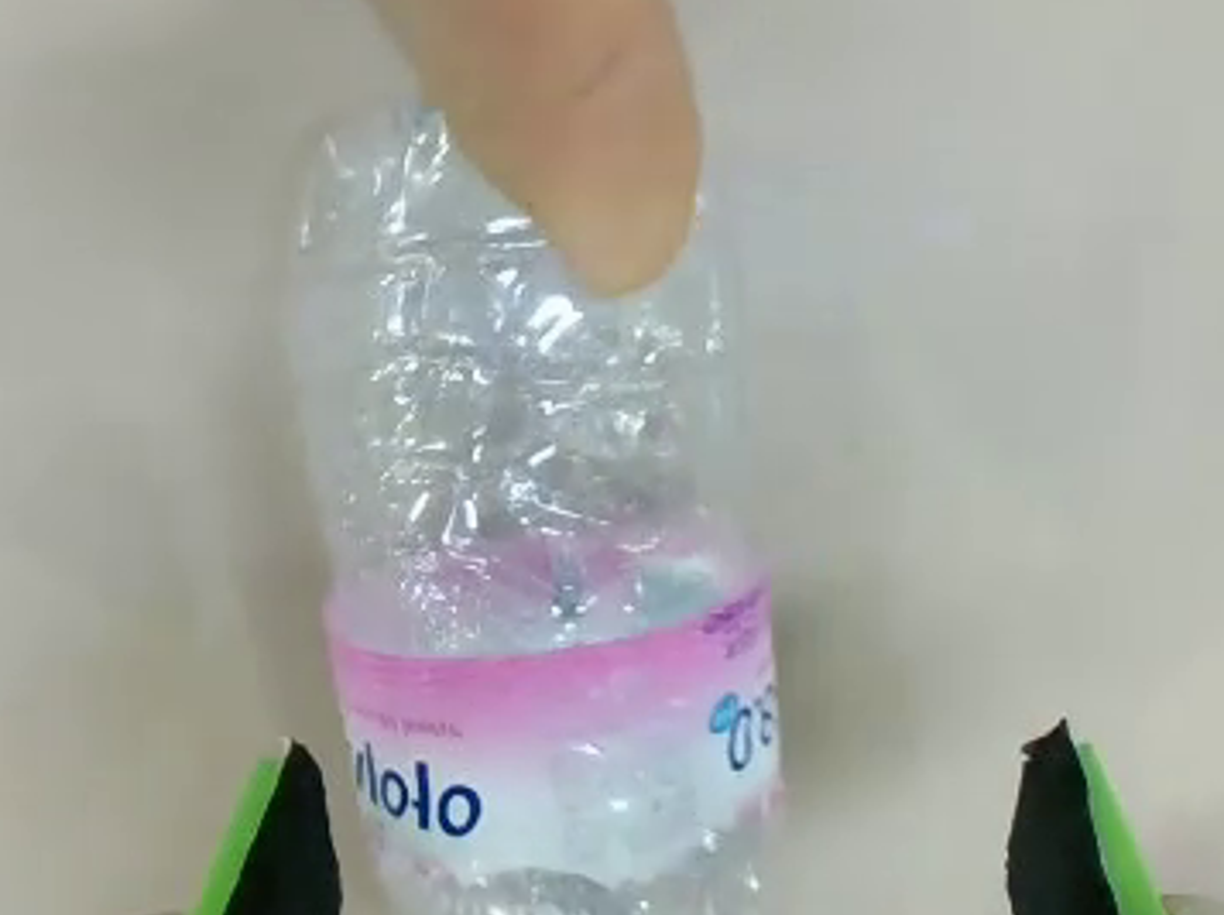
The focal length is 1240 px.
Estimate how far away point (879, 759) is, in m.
0.20
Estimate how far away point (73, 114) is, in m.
0.16
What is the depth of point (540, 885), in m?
0.14
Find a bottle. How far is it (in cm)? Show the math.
Pixel: (543, 604)
Edge pixels: (337, 680), (766, 629)
Apparent span = sqrt((766 - 337)^2 + (680 - 629)^2) = 432 px
Physical span ≈ 5.1 cm
Distance = focal length * physical span / apparent span = 1240 * 5.1 / 432 = 14.6 cm
